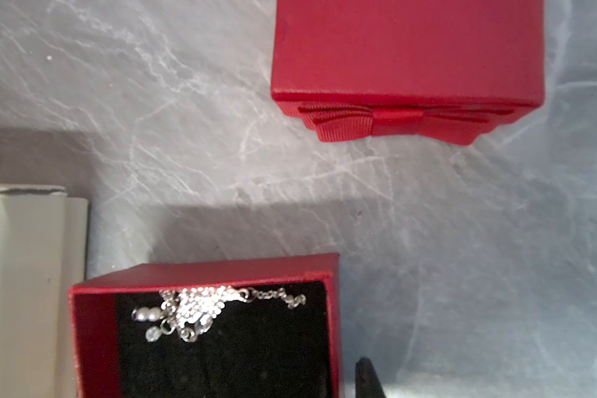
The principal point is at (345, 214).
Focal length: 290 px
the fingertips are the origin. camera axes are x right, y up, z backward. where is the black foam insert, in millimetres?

(-43, -7, -1)

